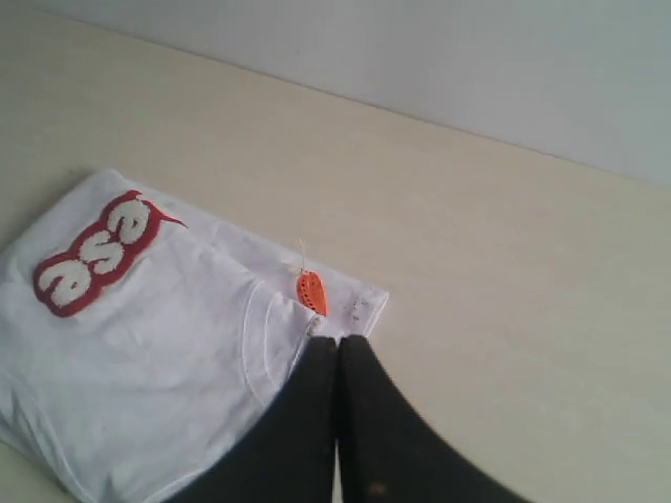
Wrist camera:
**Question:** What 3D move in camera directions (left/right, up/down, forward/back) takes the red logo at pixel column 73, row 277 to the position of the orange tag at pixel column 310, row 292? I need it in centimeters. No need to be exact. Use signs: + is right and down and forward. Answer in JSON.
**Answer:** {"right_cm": 19, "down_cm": 1, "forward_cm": 0}

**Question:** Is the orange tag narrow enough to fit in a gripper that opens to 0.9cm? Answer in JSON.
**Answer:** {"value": false}

